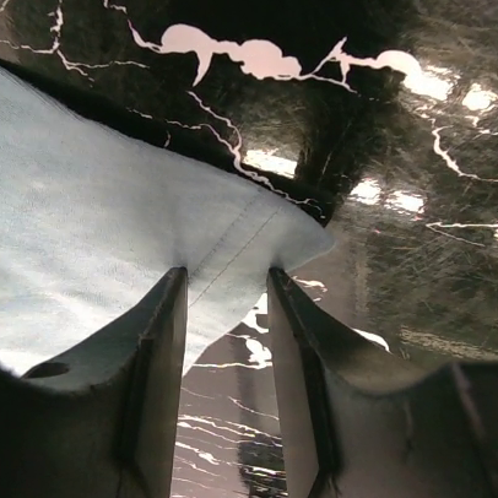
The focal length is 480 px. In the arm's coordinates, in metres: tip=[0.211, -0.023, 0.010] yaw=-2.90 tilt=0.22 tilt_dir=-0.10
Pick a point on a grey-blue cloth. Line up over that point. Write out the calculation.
Grey-blue cloth: pixel (4, 225)
Going straight down, the gripper lands at: (226, 278)
Error right in the image ≈ -0.063 m
Error up in the image ≈ 0.022 m
Image right, in the arm's axes = (cos(yaw), sin(yaw)) = (cos(-2.90), sin(-2.90)) = (-0.971, -0.239)
Image up, in the arm's axes = (-sin(yaw), cos(yaw)) = (0.239, -0.971)
Move = error right * image right + error up * image up = -0.063 * (-0.971, -0.239) + 0.022 * (0.239, -0.971) = (0.066, -0.006) m
Goal = tip + move = (0.211, -0.023) + (0.066, -0.006) = (0.277, -0.029) m
Length of the move = sqrt(0.066^2 + (-0.006)^2) = 0.066 m
Lined up already (within 0.02 m)? 0.066 >= 0.02, so no
